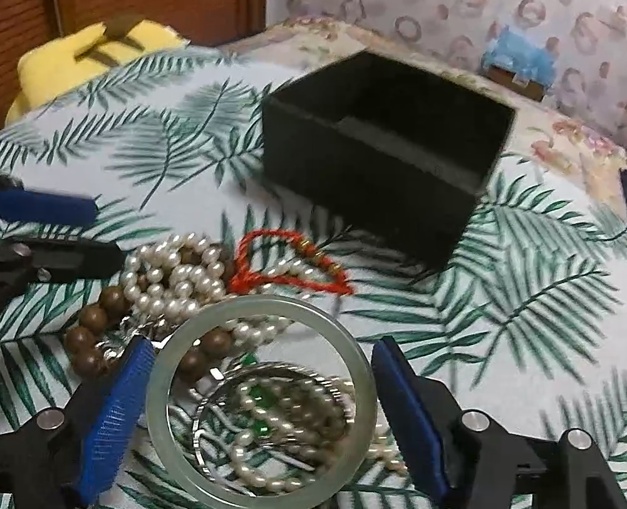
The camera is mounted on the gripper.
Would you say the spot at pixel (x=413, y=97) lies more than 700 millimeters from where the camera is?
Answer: No.
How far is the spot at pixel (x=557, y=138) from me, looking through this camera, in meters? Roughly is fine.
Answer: Roughly 0.98 meters.
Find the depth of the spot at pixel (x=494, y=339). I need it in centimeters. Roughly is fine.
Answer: Approximately 18 centimeters.
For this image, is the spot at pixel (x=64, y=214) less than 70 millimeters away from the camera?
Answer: No.
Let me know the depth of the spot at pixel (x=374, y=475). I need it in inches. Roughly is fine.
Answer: Depth: 5 inches.
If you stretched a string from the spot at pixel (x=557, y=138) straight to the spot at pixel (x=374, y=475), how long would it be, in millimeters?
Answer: 1200 millimeters
